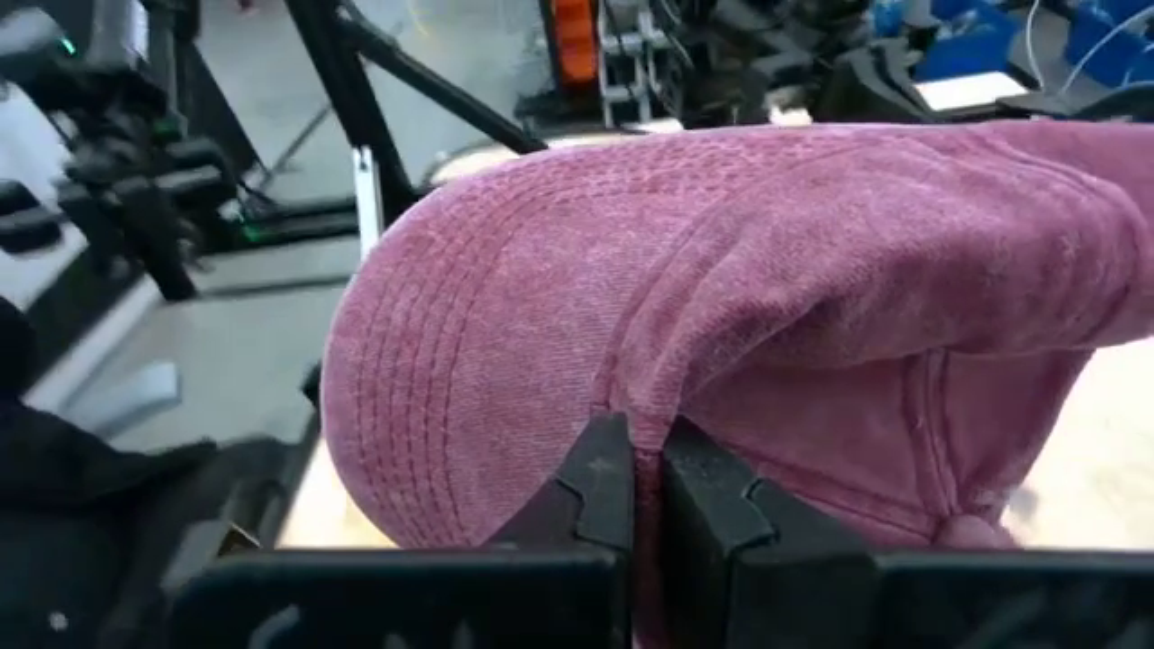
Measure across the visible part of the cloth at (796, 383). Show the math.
True size: about 19.0 cm
Opposite edges: (323, 392), (1073, 379)
Size in pixels = sqrt((1073 - 323)^2 + (392 - 379)^2) = 750 px
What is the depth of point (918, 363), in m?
0.149
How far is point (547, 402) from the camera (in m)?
0.112
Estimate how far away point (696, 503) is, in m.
0.070
